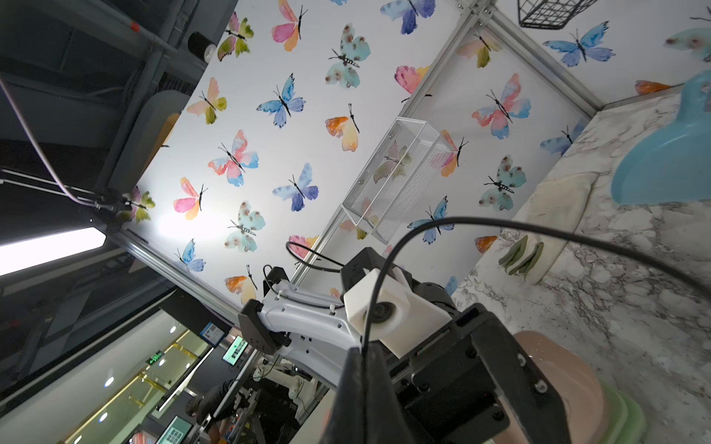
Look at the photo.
sensor-to-surface at (537, 158) distance ... 689 millimetres
sensor-to-surface at (429, 239) distance ... 751 millimetres
sensor-to-surface at (593, 90) distance ... 614 millimetres
sensor-to-surface at (644, 235) distance ... 363 millimetres
sensor-to-surface at (195, 120) distance ... 711 millimetres
sensor-to-surface at (307, 294) distance ... 360 millimetres
the surface at (519, 237) camera depth ... 585 millimetres
